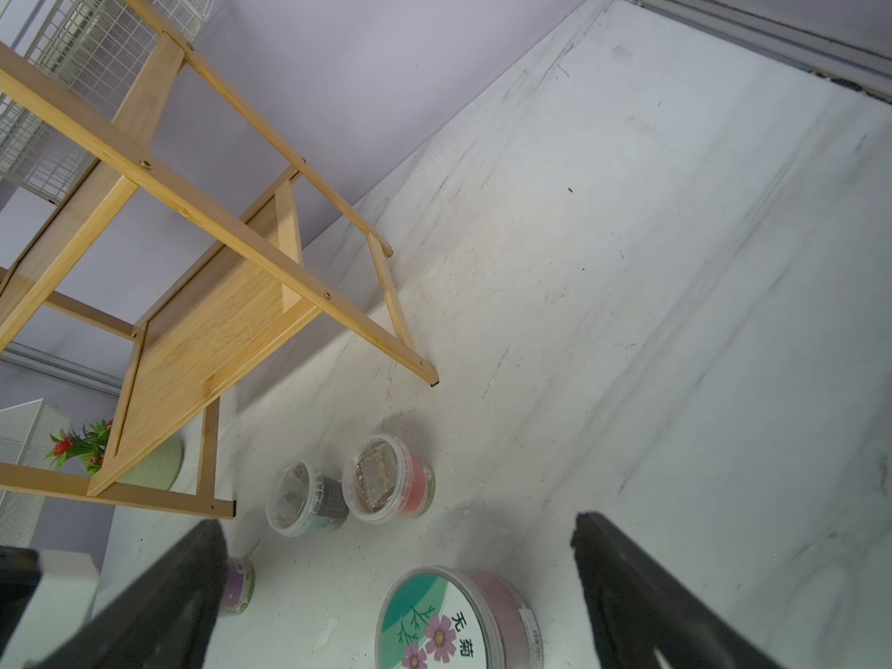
How big is the sideways gap from the hand to the lid at pixel <435, 627>, and which way?
2 cm to the right
left/right + up/down from the gripper's centerline to the white barcode sticker
9 cm to the right, then 21 cm down
How far forward, along the gripper's axis, is the lid at pixel <435, 627> from the tips of the jaws?
7 cm
